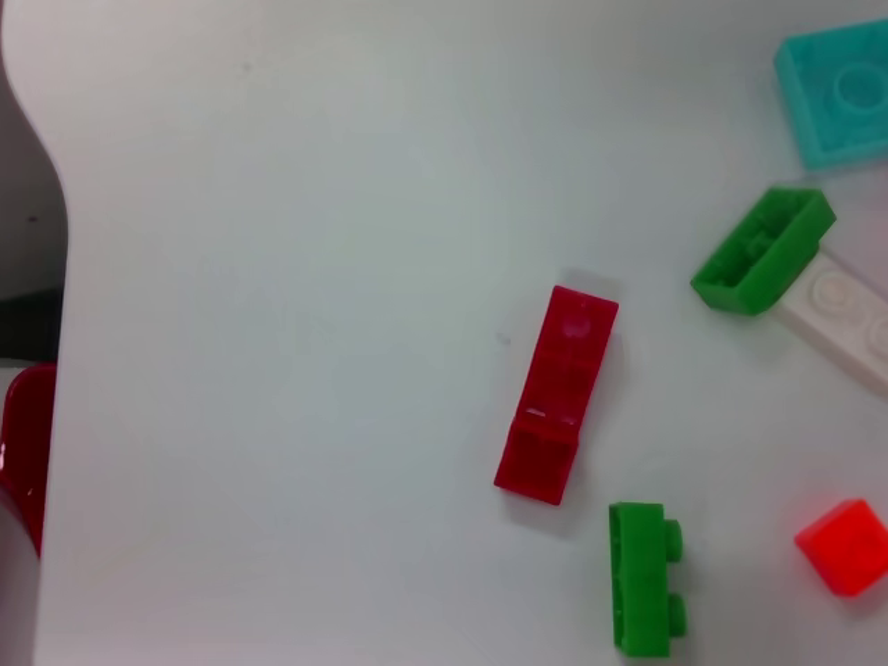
Suppose the picture is drawn on a screen starting at its top row. Which shows up first, the dark red block located at x=558, y=393 or the teal block located at x=840, y=77? The teal block
For an observer opposite the camera and looking at it, does the dark red block located at x=558, y=393 appear to the right of the teal block located at x=840, y=77? Yes
If the camera were centred on the dark red block located at x=558, y=393 and should pan to centre the teal block located at x=840, y=77, which pan direction would be an error, left or right? Left
